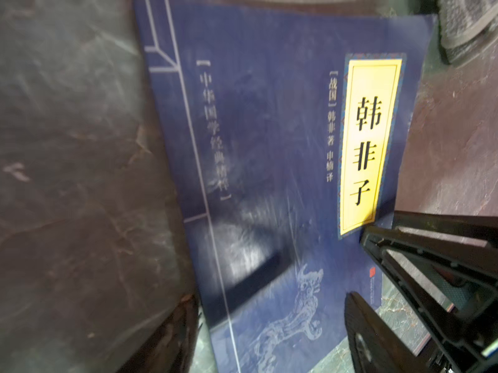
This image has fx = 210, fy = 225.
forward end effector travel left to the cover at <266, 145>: 2.7 centimetres.
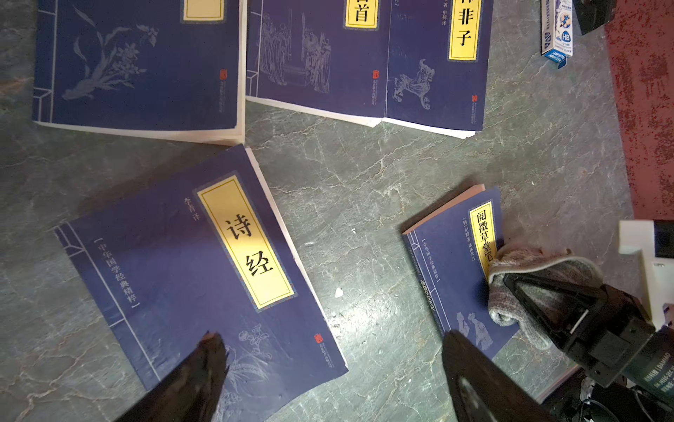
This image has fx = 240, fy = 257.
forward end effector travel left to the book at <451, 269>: 15.3 centimetres.
